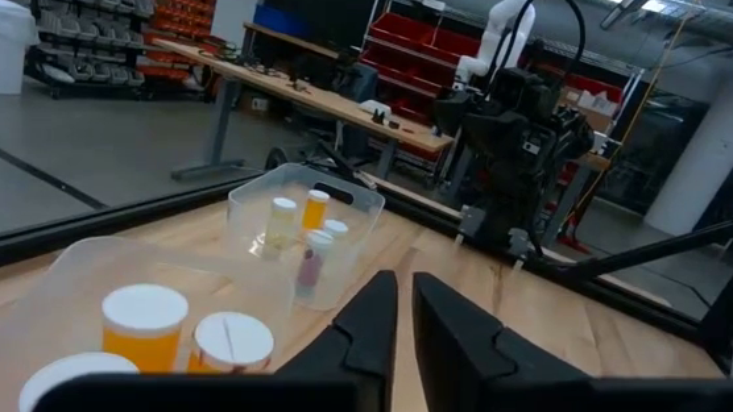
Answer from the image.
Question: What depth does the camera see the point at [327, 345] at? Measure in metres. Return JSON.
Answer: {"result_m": 0.067}

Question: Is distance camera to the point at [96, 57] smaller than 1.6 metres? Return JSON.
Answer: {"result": false}

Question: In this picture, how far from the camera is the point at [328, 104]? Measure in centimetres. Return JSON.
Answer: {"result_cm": 244.7}

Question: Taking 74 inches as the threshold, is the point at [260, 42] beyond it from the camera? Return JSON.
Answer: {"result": true}

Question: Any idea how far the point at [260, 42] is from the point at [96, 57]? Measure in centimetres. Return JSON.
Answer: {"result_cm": 140.7}

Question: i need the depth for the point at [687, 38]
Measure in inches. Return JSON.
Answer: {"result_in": 165.2}

